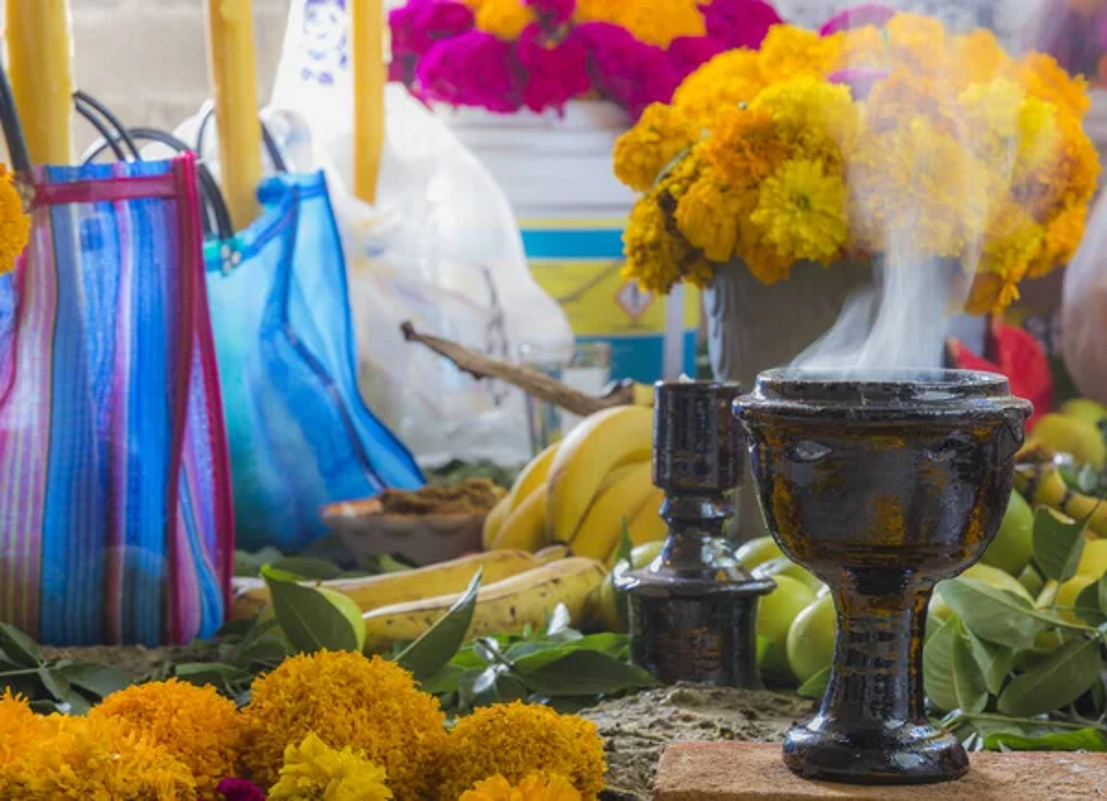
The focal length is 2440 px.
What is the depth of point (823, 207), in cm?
169.8
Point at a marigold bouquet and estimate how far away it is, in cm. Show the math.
Pixel: (862, 159)
Edges: (615, 170), (1095, 152)
Apparent size = sqrt((1095 - 615)**2 + (170 - 152)**2) = 480 px
Real size ~ 33.7 cm
Distance from the camera = focal length * real size / apparent size = 2440 * 33.7 / 480 = 171.3 cm
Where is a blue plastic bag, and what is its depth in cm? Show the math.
Pixel: (296, 373)
Edges: (273, 178), (310, 539)
Apparent size = sqrt((310 - 273)**2 + (539 - 178)**2) = 363 px
Real size ~ 28.6 cm
Distance from the camera = focal length * real size / apparent size = 2440 * 28.6 / 363 = 192.2 cm
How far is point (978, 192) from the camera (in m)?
1.639
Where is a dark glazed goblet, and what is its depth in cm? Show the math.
Pixel: (882, 537)
Edges: (871, 781), (886, 371)
Apparent size = sqrt((886 - 871)**2 + (781 - 371)**2) = 410 px
Real size ~ 19.4 cm
Distance from the camera = focal length * real size / apparent size = 2440 * 19.4 / 410 = 115.5 cm
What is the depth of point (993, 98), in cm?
167.7
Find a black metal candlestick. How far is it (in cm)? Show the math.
Pixel: (696, 549)
Edges: (696, 382), (696, 681)
Apparent size = 681 - 382 = 299 px
Real size ~ 17.5 cm
Distance from the camera = focal length * real size / apparent size = 2440 * 17.5 / 299 = 142.8 cm
